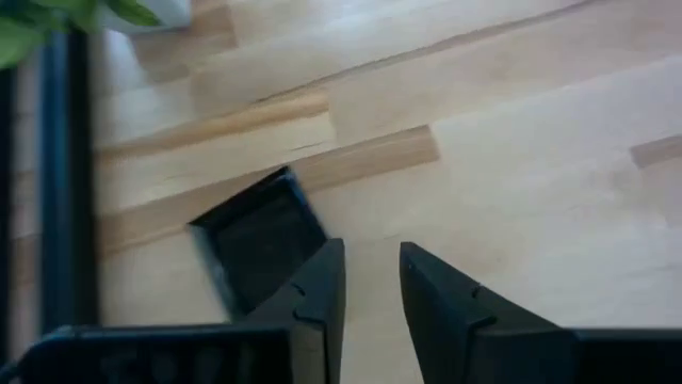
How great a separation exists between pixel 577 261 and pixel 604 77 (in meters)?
0.106

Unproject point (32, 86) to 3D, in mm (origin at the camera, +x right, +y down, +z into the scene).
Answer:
(-206, -71, 226)

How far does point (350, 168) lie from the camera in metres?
0.195

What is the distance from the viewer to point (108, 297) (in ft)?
0.632

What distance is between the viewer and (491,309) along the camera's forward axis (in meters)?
0.064

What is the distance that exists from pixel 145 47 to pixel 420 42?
0.183m

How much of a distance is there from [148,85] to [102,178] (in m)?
0.066

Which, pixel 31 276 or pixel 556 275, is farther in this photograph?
pixel 31 276

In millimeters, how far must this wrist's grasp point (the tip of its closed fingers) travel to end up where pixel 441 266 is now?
27

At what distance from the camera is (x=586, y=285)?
0.549ft

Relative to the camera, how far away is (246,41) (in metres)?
0.224

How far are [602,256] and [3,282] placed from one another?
1.035ft

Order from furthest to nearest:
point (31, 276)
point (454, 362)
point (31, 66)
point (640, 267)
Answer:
point (31, 66) → point (31, 276) → point (640, 267) → point (454, 362)

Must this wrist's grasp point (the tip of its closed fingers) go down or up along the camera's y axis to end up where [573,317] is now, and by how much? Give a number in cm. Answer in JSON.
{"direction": "down", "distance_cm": 4.0}

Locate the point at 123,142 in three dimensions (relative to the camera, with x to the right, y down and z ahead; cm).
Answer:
(-14.0, -3.3, 21.6)

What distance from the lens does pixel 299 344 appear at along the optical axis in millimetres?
42

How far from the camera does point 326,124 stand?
204 millimetres

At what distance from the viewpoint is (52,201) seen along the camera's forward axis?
19.2 centimetres

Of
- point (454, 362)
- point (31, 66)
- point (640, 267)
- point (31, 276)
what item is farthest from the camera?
point (31, 66)

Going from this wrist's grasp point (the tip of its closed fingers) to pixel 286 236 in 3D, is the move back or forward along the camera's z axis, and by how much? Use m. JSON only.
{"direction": "forward", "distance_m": 0.072}

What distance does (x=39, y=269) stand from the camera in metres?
0.183

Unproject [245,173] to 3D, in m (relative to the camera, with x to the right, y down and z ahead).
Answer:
(-0.058, -0.013, 0.202)

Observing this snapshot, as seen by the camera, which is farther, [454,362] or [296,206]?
[296,206]

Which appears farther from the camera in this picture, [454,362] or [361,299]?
[361,299]

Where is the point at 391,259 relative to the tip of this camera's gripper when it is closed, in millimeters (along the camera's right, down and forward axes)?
(15, 15, 71)

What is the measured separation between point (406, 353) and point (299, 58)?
181mm

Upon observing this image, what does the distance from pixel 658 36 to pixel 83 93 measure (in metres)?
0.351
